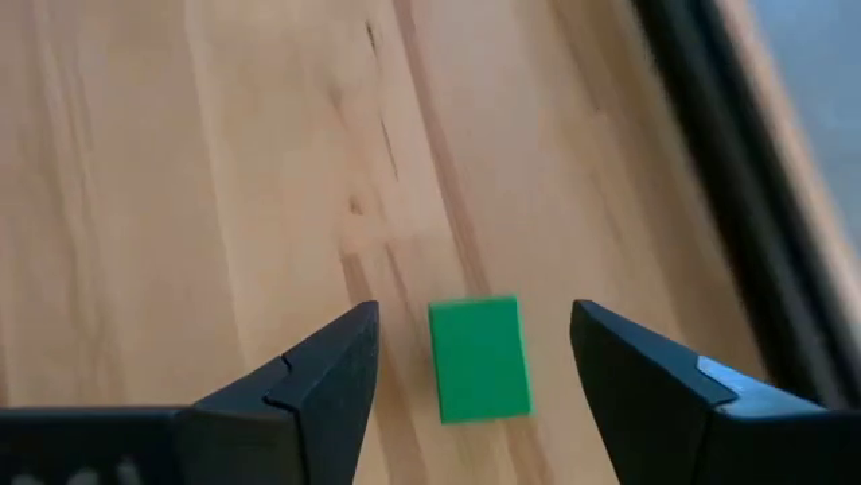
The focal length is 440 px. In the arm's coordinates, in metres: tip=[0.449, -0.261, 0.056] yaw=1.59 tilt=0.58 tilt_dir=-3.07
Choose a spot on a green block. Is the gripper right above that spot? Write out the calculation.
Green block: pixel (476, 334)
Going straight down, the gripper lands at: (474, 323)
Gap right in the image: about 0.001 m
Gap up in the image: about -0.003 m
Image right, in the arm's axes = (cos(yaw), sin(yaw)) = (cos(1.59), sin(1.59)) = (-0.019, 1.000)
Image up, in the arm's axes = (-sin(yaw), cos(yaw)) = (-1.000, -0.019)
Move = gap right * image right + gap up * image up = 0.001 * (-0.019, 1.000) + (-0.003) * (-1.000, -0.019) = (0.003, 0.001) m
New position = tip + move = (0.449, -0.261) + (0.003, 0.001) = (0.452, -0.260) m
Length of the move = sqrt(0.003^2 + 0.001^2) = 0.003 m
Lined up (within 0.02 m)? 0.003 < 0.02, so yes
